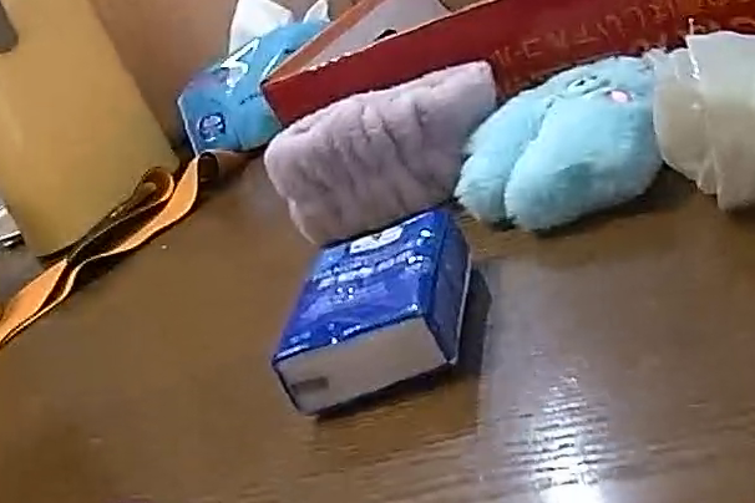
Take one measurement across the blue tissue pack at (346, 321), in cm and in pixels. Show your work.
Actual span ≈ 6.7 cm
Endpoints: (278, 346), (470, 278)
Span in the image = √((470 − 278)² + (346 − 278)²) = 204 px
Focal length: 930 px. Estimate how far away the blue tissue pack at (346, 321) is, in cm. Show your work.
Distance from the camera = focal length × actual span / span in the image = 930 × 6.7 / 204 = 30.5 cm
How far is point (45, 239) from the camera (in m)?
0.664
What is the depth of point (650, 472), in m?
0.214
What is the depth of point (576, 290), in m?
0.296
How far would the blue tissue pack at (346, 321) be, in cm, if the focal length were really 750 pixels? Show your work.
Distance from the camera = focal length × actual span / span in the image = 750 × 6.7 / 204 = 24.6 cm
